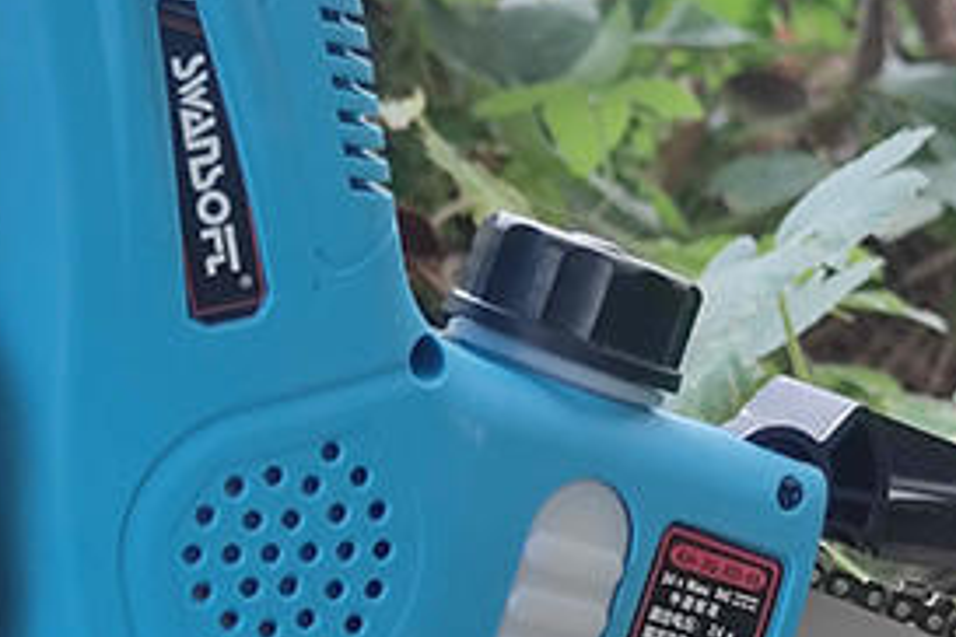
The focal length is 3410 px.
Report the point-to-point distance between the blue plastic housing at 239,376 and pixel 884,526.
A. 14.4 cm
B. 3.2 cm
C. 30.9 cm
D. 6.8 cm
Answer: A.
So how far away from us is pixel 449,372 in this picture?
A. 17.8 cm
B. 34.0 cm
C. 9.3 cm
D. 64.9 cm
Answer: D.
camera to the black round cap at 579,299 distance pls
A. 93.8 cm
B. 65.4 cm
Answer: B.
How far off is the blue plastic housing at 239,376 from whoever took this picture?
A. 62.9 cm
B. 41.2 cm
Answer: A.
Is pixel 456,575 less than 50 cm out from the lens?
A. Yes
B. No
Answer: B.
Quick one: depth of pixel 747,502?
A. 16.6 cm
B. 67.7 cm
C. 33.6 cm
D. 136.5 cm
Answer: B.
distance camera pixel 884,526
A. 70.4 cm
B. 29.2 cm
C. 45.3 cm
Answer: A.
